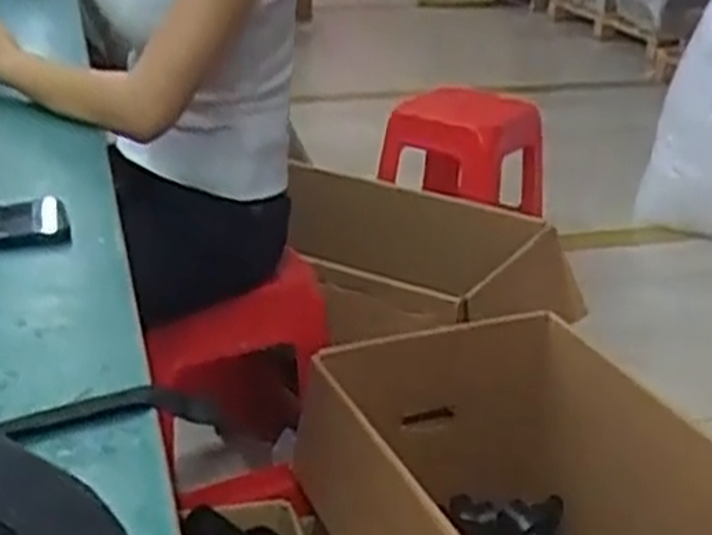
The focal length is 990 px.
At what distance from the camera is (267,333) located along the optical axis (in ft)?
4.75

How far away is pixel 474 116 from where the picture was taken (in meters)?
2.23

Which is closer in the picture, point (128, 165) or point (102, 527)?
point (102, 527)

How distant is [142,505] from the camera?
1.698 ft

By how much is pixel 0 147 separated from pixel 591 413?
869 millimetres

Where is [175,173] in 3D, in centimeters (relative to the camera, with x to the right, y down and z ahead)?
(-24.0, -12.4, 131.7)

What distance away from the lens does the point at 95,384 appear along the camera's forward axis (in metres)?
0.61

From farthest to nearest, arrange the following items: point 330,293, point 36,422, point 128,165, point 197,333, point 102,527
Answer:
point 330,293 > point 197,333 > point 128,165 > point 36,422 > point 102,527

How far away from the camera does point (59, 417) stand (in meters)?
0.57

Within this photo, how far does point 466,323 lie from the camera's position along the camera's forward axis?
1.53m

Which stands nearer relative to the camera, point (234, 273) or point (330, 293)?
point (234, 273)

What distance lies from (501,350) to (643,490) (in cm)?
32.7

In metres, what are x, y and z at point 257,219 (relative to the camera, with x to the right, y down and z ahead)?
(-0.134, -0.065, 1.352)

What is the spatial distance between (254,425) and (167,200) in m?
0.70

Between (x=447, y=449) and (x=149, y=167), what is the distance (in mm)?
679

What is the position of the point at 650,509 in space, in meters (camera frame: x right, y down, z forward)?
(0.386, 0.317, 1.305)

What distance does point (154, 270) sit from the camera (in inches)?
53.32

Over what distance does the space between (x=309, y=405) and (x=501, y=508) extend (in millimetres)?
429

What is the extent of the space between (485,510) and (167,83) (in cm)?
88.8

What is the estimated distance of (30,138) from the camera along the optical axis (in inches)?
42.86

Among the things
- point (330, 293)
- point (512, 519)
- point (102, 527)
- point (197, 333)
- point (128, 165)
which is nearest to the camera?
point (102, 527)

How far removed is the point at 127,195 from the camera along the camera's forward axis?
1.25m

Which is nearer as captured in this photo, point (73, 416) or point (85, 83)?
point (73, 416)
